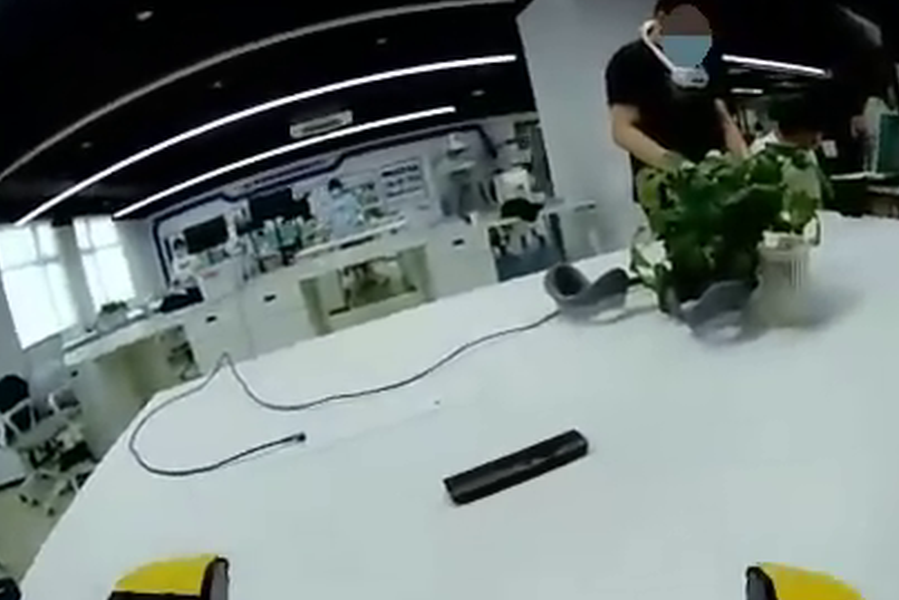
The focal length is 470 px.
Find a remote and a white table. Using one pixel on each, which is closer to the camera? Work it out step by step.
Remote: pixel (516, 467), depth ≈ 44.7 cm
White table: pixel (826, 409), depth ≈ 40.6 cm
Comparison: 40.6 < 44.7
Closer to the camera: white table
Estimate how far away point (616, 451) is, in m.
0.450
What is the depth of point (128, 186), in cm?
361.5
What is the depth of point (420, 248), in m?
2.829
